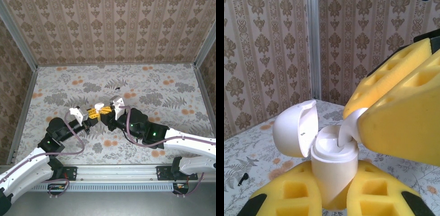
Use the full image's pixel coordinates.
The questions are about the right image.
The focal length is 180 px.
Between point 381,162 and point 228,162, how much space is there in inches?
17.03

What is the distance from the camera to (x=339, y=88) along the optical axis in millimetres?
914

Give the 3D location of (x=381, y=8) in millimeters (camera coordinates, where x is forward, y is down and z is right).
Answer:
(674, -387, 190)

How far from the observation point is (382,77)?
9.4 centimetres

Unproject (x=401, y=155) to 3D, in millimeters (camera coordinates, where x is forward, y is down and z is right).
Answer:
(65, 18, 26)

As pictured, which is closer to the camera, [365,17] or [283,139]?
[283,139]

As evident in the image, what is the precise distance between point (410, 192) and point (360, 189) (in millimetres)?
17

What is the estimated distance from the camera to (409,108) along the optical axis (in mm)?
57

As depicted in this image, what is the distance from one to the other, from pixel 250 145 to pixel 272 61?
0.357m

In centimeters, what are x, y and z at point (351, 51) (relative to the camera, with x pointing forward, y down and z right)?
(80.4, -26.1, 9.0)

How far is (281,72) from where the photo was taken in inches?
30.84

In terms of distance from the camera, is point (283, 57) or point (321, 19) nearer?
point (283, 57)

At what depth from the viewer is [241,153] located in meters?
0.524

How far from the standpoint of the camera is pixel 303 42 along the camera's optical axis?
852 millimetres

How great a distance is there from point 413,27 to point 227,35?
64.6cm

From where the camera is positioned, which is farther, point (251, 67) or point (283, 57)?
point (283, 57)

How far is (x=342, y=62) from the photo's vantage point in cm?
84.9

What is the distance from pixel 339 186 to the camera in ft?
0.227

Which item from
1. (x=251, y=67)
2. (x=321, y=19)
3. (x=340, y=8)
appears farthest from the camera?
(x=321, y=19)

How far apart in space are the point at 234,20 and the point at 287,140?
660 millimetres

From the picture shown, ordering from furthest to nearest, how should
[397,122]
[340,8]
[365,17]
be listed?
[340,8]
[365,17]
[397,122]

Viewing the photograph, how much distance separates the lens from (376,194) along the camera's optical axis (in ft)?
0.234

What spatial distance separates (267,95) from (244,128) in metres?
0.165
